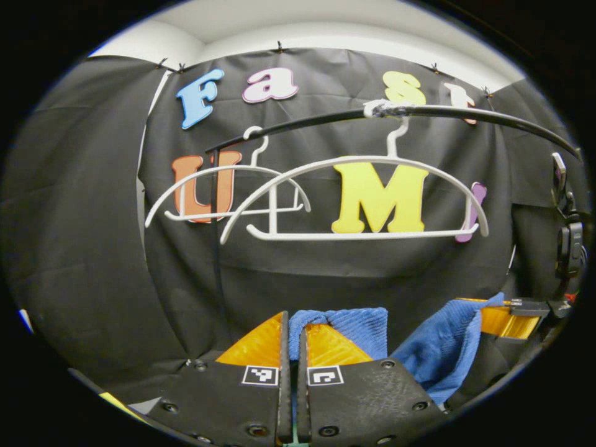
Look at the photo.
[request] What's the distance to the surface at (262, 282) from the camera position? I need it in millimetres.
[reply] 654
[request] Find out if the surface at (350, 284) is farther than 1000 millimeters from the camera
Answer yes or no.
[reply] no
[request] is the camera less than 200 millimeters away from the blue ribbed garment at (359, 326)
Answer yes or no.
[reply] yes
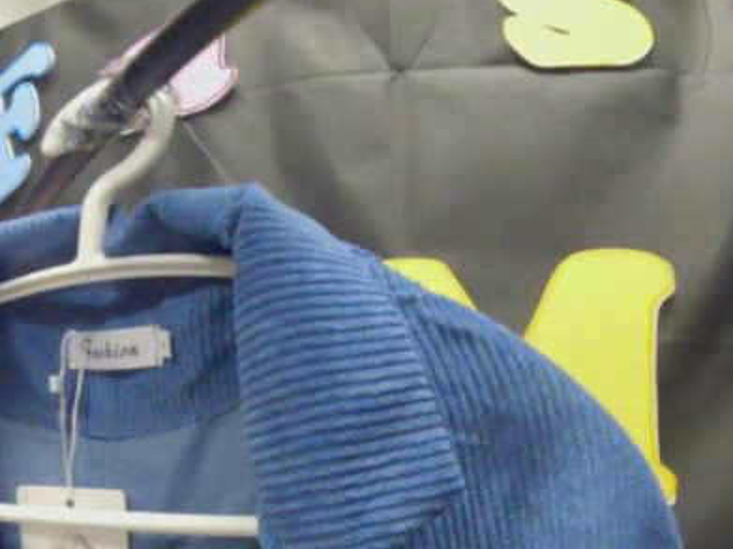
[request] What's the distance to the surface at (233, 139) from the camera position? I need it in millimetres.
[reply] 774
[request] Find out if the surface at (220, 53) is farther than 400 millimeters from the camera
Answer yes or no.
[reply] yes
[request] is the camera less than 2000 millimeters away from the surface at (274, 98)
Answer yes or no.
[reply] yes
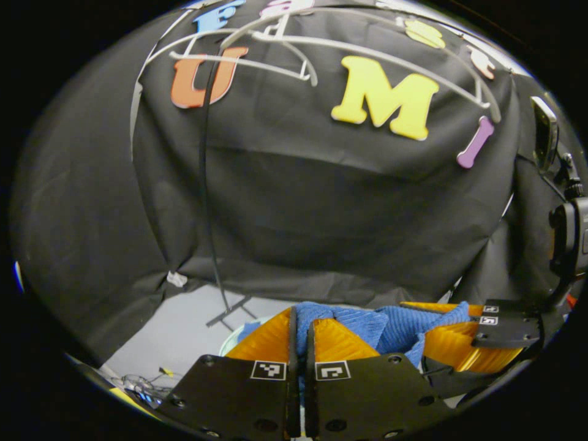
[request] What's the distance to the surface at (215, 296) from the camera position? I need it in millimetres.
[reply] 945
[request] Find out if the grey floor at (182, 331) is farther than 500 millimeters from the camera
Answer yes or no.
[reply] yes
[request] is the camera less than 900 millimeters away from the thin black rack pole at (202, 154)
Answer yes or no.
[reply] yes
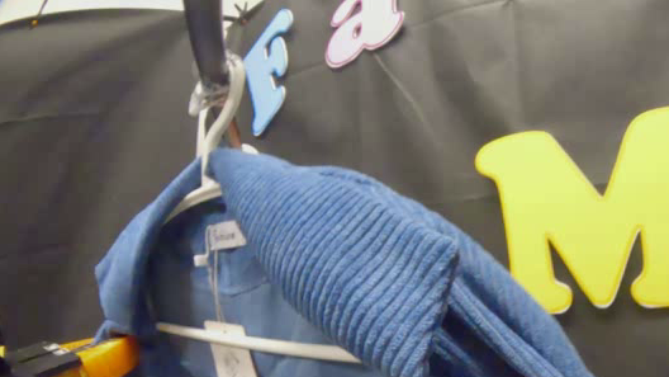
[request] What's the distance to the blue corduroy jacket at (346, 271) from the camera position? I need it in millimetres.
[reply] 117
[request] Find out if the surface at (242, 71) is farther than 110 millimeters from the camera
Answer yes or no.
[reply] yes
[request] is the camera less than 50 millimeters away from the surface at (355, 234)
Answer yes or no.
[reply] no
